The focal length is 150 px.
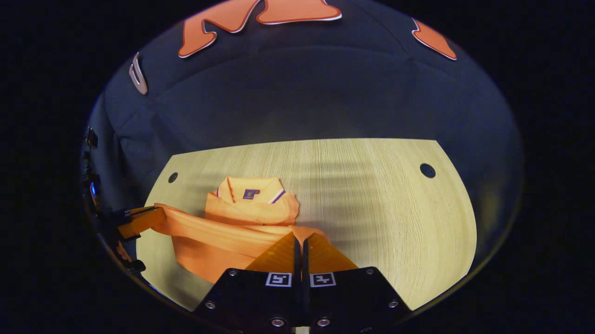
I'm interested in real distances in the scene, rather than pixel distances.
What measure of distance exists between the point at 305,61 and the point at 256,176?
0.340m

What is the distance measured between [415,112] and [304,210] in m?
0.426

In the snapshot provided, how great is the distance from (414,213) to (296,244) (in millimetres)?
286

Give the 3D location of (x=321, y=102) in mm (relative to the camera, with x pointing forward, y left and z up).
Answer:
(324, -57, 191)

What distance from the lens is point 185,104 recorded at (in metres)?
0.315

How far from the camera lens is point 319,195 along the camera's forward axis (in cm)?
31.9

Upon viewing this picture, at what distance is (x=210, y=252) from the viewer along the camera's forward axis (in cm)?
22.3

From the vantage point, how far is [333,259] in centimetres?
9.0

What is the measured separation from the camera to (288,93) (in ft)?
1.003

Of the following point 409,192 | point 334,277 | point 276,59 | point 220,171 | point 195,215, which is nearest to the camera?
point 334,277

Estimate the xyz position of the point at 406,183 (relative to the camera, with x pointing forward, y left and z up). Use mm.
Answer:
(294, -267, -32)

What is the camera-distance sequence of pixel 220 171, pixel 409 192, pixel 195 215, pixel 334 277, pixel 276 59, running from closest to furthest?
pixel 334 277
pixel 276 59
pixel 409 192
pixel 195 215
pixel 220 171

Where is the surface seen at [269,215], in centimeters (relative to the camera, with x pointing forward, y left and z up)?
(28.2, 5.6, -9.9)

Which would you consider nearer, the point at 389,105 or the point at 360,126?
the point at 389,105

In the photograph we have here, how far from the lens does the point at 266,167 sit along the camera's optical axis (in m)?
0.405

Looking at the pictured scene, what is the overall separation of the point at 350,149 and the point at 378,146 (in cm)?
8.9

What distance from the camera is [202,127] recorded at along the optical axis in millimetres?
408

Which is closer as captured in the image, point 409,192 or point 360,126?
point 409,192

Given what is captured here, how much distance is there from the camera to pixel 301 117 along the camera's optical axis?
0.374 m

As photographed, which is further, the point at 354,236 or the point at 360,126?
the point at 360,126

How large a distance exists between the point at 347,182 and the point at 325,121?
194mm

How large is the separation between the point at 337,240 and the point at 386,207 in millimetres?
130

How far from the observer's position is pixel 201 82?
258 millimetres
